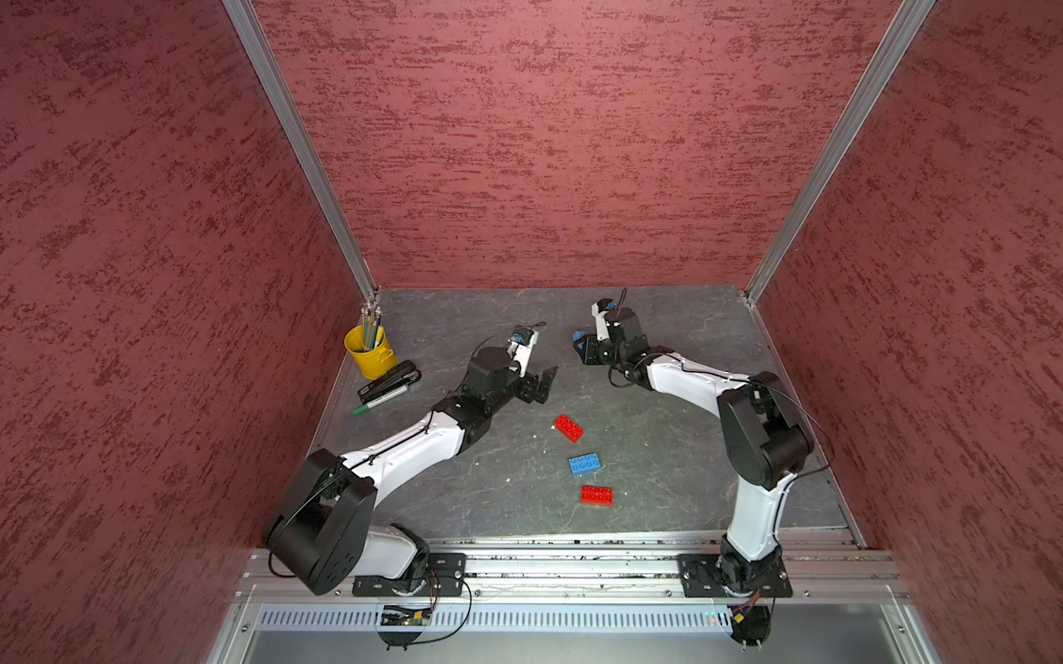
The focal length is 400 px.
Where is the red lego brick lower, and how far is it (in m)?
(589, 495), 0.838 m
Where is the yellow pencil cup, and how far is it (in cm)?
(373, 363), 97.8 cm
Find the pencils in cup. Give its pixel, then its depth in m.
(371, 322), 0.944 m
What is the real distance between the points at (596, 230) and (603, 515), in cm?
70.6
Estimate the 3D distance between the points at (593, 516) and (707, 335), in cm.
60.1
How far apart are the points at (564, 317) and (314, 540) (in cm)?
84.3
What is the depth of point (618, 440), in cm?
93.1
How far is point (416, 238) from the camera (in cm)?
111.8
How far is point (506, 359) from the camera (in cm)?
66.8
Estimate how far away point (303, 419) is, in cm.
93.8
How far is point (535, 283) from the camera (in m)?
1.249
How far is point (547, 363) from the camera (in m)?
1.072
